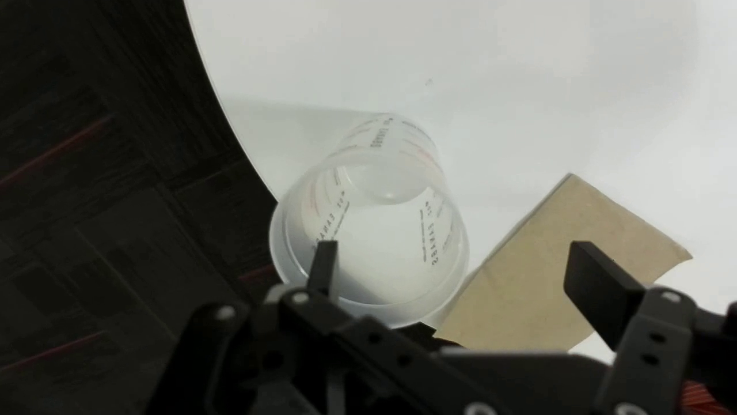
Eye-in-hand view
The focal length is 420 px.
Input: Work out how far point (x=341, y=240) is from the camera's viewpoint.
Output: 25.2cm
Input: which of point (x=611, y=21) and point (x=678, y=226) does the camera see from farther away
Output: Point (x=678, y=226)
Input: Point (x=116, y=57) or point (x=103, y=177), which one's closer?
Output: Point (x=116, y=57)
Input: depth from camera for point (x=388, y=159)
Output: 18.3cm
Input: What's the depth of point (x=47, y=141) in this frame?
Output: 120.2cm
